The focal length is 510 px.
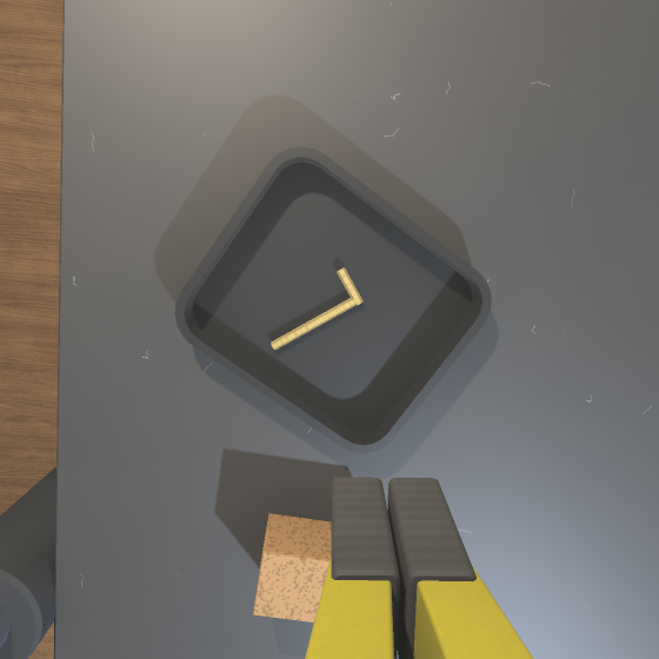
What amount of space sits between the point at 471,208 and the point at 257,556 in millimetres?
291

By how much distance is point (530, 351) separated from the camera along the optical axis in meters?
0.354

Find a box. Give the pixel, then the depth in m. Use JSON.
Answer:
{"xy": [293, 567], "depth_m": 0.328}

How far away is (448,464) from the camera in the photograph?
36.8cm

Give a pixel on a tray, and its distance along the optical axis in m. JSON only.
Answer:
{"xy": [300, 281], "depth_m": 0.338}

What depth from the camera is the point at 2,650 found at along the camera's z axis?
36.4cm

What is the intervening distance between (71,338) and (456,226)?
10.62 inches

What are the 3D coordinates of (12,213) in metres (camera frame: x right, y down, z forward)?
(-0.649, -0.237, 1.039)

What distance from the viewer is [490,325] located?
35.0 cm

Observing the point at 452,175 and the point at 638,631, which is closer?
the point at 452,175

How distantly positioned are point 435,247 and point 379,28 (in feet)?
0.459

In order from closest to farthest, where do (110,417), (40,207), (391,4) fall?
(391,4) → (110,417) → (40,207)

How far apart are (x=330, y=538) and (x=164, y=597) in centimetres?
14.0

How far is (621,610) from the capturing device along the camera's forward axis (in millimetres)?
393

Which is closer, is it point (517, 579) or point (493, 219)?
point (493, 219)

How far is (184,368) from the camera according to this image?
350 mm

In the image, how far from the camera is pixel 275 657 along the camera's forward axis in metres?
0.393

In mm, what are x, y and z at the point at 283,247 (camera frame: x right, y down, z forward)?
(-31, -54, 334)

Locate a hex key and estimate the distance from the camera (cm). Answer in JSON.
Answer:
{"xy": [325, 315], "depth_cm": 33.7}

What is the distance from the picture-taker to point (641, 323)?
0.352 metres
